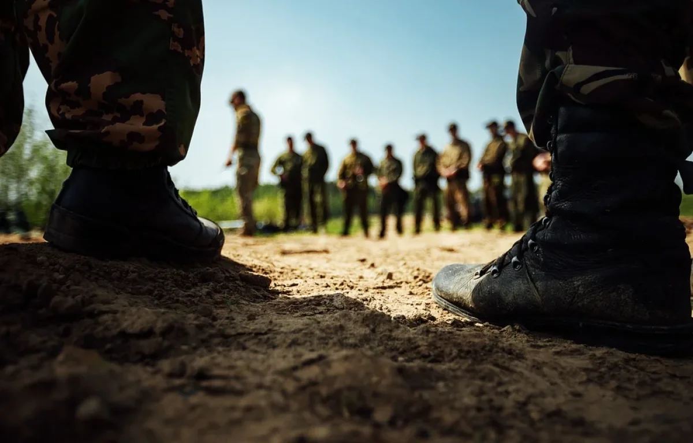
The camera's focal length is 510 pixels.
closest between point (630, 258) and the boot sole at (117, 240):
point (630, 258)
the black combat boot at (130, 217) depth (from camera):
80.2 cm
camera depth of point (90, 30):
73.1 cm
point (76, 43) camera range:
73.1 cm
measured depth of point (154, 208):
82.7 cm
